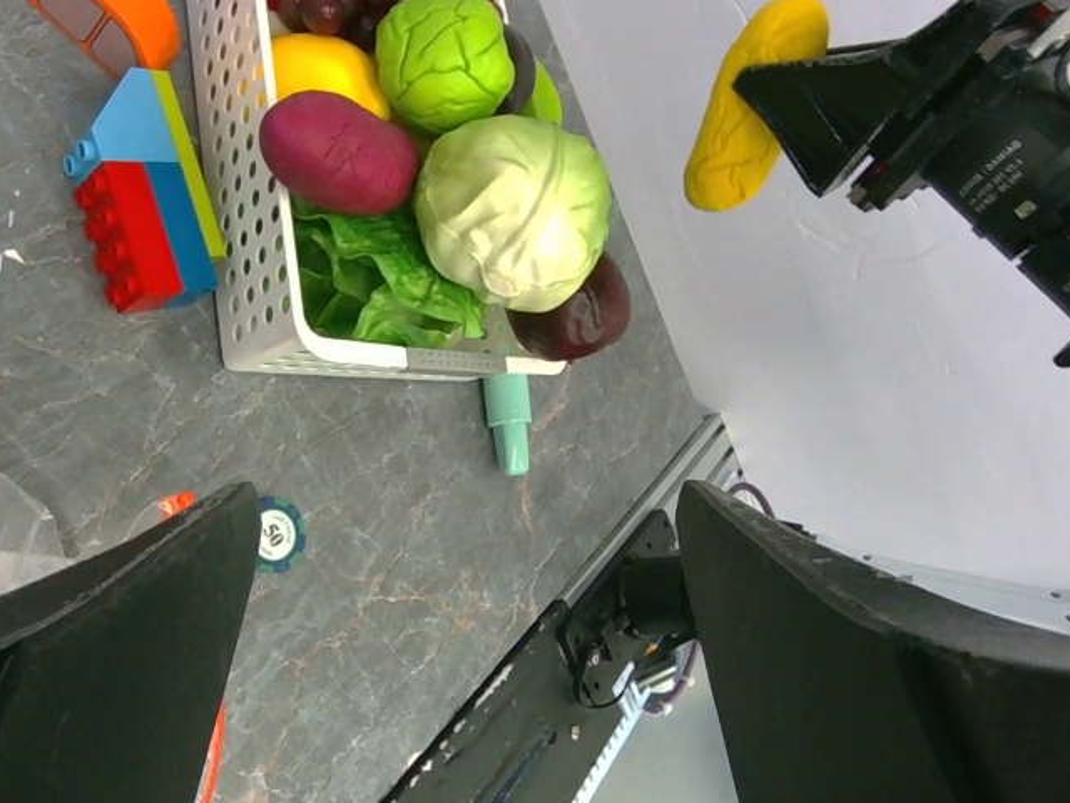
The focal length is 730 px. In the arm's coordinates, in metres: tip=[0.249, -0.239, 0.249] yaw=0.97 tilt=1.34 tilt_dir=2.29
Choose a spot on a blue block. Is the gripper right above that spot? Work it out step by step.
Blue block: at (166, 174)
Going straight down, the gripper lands at: (69, 586)
Error right in the picture ~ -0.002 m
Error up in the picture ~ 0.187 m
Picture right, in the arm's axes = (cos(yaw), sin(yaw)) = (cos(0.97), sin(0.97)) = (0.565, 0.825)
Picture up, in the arm's axes = (-sin(yaw), cos(yaw)) = (-0.825, 0.565)
Move = error right * picture right + error up * picture up = -0.002 * (0.565, 0.825) + 0.187 * (-0.825, 0.565) = (-0.155, 0.104) m
Goal = tip + move = (0.249, -0.239) + (-0.155, 0.104) = (0.094, -0.135) m
Distance to move = sqrt((-0.155)**2 + 0.104**2) = 0.187 m
Lined up (within 0.02 m)? 0.187 >= 0.02, so no
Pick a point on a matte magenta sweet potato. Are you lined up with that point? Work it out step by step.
Matte magenta sweet potato: at (343, 159)
Going straight down, the gripper lands at: (69, 586)
Error right in the picture ~ 0.038 m
Error up in the picture ~ 0.168 m
Picture right, in the arm's axes = (cos(yaw), sin(yaw)) = (cos(0.97), sin(0.97)) = (0.565, 0.825)
Picture up, in the arm's axes = (-sin(yaw), cos(yaw)) = (-0.825, 0.565)
Move = error right * picture right + error up * picture up = 0.038 * (0.565, 0.825) + 0.168 * (-0.825, 0.565) = (-0.117, 0.126) m
Goal = tip + move = (0.249, -0.239) + (-0.117, 0.126) = (0.132, -0.113) m
Distance to move = sqrt((-0.117)**2 + 0.126**2) = 0.172 m
Lined up (within 0.02 m)? 0.172 >= 0.02, so no
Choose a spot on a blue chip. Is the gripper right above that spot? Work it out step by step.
Blue chip: at (285, 534)
Going straight down, the gripper lands at: (69, 586)
Error right in the picture ~ 0.101 m
Error up in the picture ~ 0.034 m
Picture right, in the arm's axes = (cos(yaw), sin(yaw)) = (cos(0.97), sin(0.97)) = (0.565, 0.825)
Picture up, in the arm's axes = (-sin(yaw), cos(yaw)) = (-0.825, 0.565)
Move = error right * picture right + error up * picture up = 0.101 * (0.565, 0.825) + 0.034 * (-0.825, 0.565) = (0.029, 0.103) m
Goal = tip + move = (0.249, -0.239) + (0.029, 0.103) = (0.278, -0.136) m
Distance to move = sqrt(0.029**2 + 0.103**2) = 0.107 m
Lined up (within 0.02 m)? 0.107 >= 0.02, so no
